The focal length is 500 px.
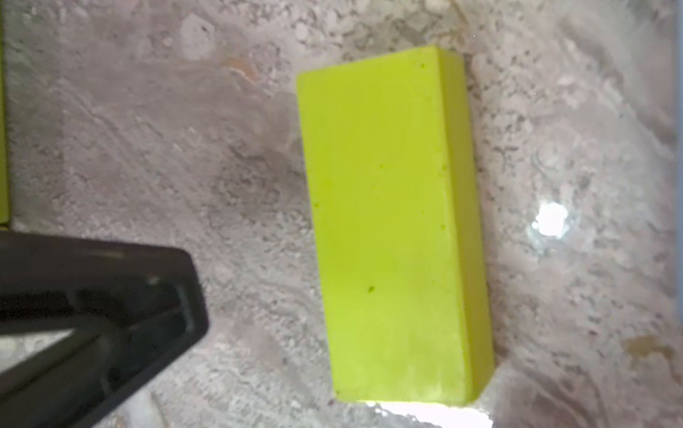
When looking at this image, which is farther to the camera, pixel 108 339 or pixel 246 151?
pixel 246 151

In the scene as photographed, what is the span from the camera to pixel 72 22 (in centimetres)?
15.4

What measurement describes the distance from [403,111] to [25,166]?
126 millimetres

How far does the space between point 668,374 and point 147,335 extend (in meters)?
0.09

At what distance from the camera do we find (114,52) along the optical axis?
147 millimetres

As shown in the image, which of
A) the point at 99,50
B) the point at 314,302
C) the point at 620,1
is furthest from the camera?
the point at 99,50

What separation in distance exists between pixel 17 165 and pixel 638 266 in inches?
6.68

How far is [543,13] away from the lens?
87 mm

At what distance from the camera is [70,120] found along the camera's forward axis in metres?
0.16

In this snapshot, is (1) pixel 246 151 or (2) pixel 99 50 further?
(2) pixel 99 50

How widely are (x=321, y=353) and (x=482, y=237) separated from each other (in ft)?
0.16

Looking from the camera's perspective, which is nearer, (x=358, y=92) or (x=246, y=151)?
(x=358, y=92)

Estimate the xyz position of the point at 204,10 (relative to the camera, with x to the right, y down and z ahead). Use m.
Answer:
(-0.030, -0.045, 0.130)

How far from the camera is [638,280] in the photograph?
82mm

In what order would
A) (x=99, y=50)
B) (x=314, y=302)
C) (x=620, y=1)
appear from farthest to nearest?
1. (x=99, y=50)
2. (x=314, y=302)
3. (x=620, y=1)

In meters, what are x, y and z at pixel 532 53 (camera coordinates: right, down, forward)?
(0.036, -0.028, 0.089)

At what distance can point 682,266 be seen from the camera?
0.218 feet

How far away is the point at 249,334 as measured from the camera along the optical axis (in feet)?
0.44

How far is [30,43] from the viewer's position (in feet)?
0.54

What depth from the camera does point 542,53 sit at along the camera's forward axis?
8.8 centimetres

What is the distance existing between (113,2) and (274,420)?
0.11 m

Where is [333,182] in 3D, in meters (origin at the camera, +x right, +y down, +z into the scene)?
(0.000, -0.006, 0.098)

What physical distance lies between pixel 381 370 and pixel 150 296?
0.04 m
